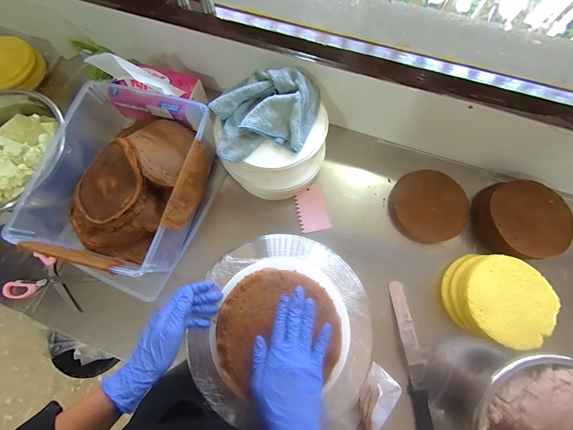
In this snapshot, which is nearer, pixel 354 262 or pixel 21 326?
pixel 354 262

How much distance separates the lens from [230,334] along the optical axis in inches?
13.77

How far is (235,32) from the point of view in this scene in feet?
1.979

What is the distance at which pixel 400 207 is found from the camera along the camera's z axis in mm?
543

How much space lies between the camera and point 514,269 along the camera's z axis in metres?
0.465

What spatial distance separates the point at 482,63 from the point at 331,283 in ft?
1.472

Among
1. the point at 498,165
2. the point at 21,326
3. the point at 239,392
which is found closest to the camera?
the point at 239,392

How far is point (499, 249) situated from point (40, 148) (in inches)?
38.39

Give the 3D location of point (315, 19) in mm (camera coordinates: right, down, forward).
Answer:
(52, -351, 433)

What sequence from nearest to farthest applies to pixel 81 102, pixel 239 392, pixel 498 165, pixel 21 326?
pixel 239 392 < pixel 81 102 < pixel 498 165 < pixel 21 326

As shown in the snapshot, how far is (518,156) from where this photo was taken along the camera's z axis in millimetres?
546

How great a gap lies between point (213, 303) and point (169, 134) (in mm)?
391

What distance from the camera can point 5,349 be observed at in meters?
1.212

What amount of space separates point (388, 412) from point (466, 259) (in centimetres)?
34.1

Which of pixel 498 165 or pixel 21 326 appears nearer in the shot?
pixel 498 165

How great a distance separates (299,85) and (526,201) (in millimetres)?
525

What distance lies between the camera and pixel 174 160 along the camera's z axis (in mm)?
533

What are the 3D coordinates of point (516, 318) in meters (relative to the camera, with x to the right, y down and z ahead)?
(0.423, 0.190, 0.442)

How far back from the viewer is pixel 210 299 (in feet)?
1.250

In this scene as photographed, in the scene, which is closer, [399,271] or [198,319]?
[198,319]

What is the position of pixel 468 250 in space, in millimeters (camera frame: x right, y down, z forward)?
(404, 78, 535)

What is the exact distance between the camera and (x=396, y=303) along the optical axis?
0.508m

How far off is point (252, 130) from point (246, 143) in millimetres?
30
